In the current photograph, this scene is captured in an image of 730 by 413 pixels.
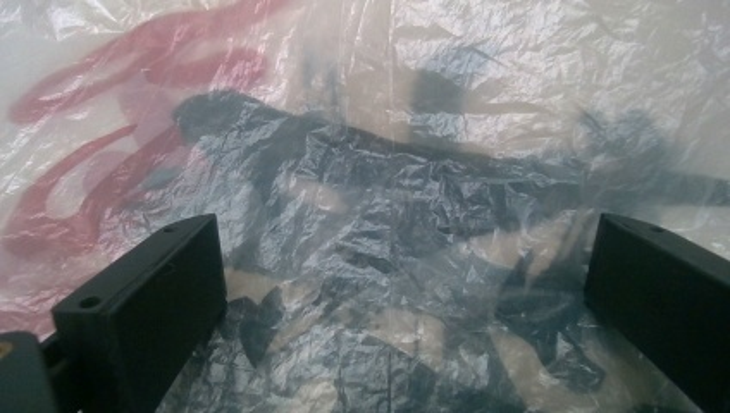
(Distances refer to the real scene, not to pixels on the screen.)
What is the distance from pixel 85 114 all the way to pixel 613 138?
194 mm

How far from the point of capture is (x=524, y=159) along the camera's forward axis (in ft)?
0.421

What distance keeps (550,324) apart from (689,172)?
74 millimetres

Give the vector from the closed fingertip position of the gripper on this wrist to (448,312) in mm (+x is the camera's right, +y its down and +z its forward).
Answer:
(16, 25, 2)

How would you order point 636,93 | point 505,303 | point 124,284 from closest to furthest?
point 124,284 < point 505,303 < point 636,93

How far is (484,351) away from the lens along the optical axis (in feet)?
0.364

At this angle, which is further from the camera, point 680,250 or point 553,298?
point 553,298

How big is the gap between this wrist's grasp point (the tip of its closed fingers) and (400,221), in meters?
0.011

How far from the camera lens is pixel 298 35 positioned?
0.485 feet

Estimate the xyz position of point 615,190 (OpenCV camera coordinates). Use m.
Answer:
(0.085, -0.006, 0.126)

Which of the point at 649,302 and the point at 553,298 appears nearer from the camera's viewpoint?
the point at 649,302

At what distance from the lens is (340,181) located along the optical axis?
0.130 m

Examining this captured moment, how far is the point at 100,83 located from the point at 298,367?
0.436 feet

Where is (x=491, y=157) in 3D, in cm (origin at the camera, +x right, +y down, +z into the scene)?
(4.3, -1.7, 12.9)

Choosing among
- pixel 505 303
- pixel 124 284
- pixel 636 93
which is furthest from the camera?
pixel 636 93

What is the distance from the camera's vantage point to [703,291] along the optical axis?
0.066m

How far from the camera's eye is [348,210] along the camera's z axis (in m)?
0.125

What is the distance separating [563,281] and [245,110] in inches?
4.90

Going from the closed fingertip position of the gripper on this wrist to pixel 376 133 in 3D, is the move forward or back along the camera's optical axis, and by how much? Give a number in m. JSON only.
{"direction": "forward", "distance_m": 0.021}

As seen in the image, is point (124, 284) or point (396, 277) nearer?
point (124, 284)

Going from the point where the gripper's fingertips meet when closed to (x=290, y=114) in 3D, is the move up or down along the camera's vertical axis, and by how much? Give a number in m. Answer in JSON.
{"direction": "up", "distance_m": 0.042}

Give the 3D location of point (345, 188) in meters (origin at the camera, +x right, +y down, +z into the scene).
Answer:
(-0.007, -0.006, 0.129)

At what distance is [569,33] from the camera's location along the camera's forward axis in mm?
144

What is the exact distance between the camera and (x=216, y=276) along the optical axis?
0.091 m

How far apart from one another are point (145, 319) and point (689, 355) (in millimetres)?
101

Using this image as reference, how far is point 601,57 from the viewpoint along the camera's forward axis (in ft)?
0.461

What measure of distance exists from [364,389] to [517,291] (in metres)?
0.055
